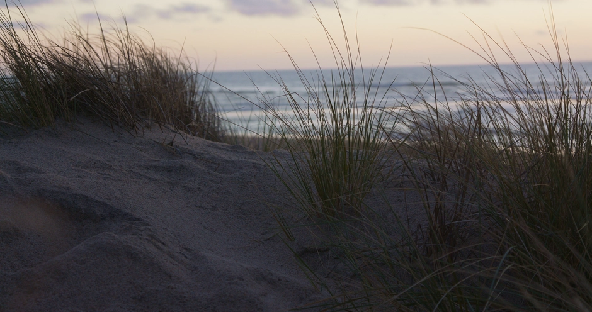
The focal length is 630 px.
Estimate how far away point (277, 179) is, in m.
2.739
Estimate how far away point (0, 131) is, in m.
2.904
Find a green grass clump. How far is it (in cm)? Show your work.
Position in the image: (332, 136)
Edge pixels: (324, 216), (330, 34)
Span in the image = sqrt((330 - 324)^2 + (216 - 34)^2) = 182 px
Physical span: about 70.0 cm
Distance = focal length * physical span / span in the image = 630 * 70.0 / 182 = 242.3 cm
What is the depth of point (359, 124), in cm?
240.1
